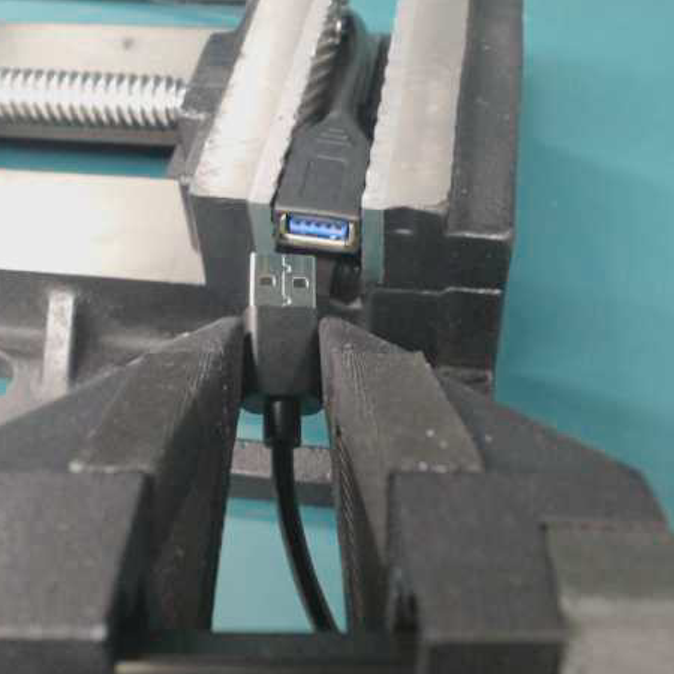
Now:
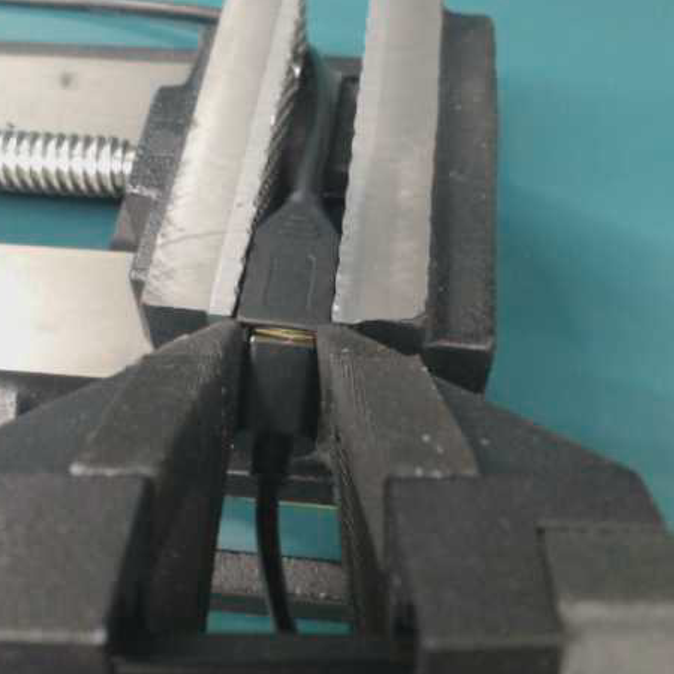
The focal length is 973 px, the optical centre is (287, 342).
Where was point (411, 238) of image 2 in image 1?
[436, 144]
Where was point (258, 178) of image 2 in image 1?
[298, 98]
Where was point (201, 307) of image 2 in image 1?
[243, 197]
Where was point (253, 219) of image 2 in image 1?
[293, 129]
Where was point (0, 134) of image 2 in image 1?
[67, 74]
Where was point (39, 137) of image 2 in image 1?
[102, 76]
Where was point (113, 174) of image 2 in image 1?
[167, 109]
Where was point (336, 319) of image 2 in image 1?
[365, 207]
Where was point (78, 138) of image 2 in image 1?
[137, 77]
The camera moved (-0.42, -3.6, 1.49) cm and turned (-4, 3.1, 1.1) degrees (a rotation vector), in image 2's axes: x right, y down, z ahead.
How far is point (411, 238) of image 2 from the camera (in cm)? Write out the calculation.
Match in image 1: (436, 144)
Lens distortion: small
Without the rotation = (436, 144) rotated by (4, -3.1, -1.1) degrees = (380, 71)
Parallax in y = 71 - 238 = -167 px
Pixels from centre = 71 - 342 = -271 px
Depth = (focal length × move down - pixels from centre × move ahead) / parallax = (973 × (-3.6) - (-271) × 1.49) / (-167) = (-3502.8 - (-403.79)) / (-167) = -3099.01 / (-167) = 18.6 cm
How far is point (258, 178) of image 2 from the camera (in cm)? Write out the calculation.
Match in image 1: (298, 98)
Lens distortion: small
Without the rotation = (298, 98) rotated by (4, -3.1, -1.1) degrees = (240, 24)
Parallax in y = 24 - 178 = -154 px
Pixels from centre = 24 - 342 = -318 px
Depth = (focal length × move down - pixels from centre × move ahead) / parallax = (973 × (-3.6) - (-318) × 1.49) / (-154) = (-3502.8 - (-473.82)) / (-154) = -3028.98 / (-154) = 19.7 cm
